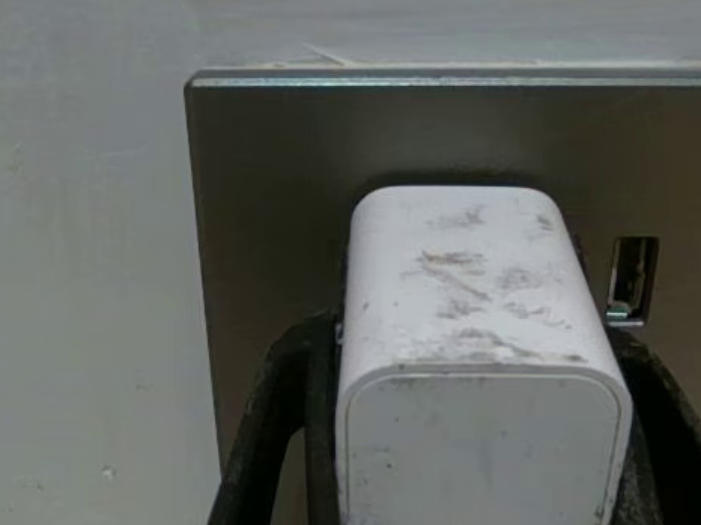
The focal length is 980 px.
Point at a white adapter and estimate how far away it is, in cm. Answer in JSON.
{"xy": [485, 396], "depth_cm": 9.6}
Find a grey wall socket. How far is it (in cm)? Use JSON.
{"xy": [679, 155], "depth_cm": 13.2}
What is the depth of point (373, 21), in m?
0.131
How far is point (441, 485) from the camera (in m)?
0.102
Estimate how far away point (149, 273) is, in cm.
14.8
